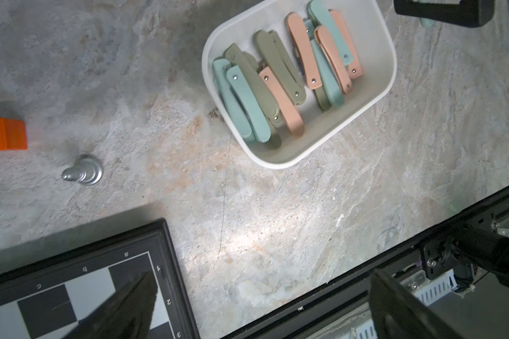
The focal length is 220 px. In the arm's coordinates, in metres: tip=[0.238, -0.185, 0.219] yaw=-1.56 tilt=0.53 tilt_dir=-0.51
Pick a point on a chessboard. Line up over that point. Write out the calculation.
Chessboard: pixel (21, 309)
Going straight down, the gripper lands at: (216, 194)
Gap right in the image ≈ -0.187 m
Gap up in the image ≈ -0.087 m
Image right, in the arm's axes = (cos(yaw), sin(yaw)) = (cos(-1.56), sin(-1.56)) = (0.011, -1.000)
Image up, in the arm's axes = (-sin(yaw), cos(yaw)) = (1.000, 0.011)
Move = gap right × image right + gap up × image up = -0.187 × (0.011, -1.000) + (-0.087) × (1.000, 0.011) = (-0.089, 0.186) m
Goal = tip + move = (0.238, -0.185) + (-0.089, 0.186) = (0.149, 0.001) m
Distance to move = √((-0.089)² + 0.186²) = 0.206 m
Lined up before moving (within 0.02 m)? 0.206 ≥ 0.02, so no
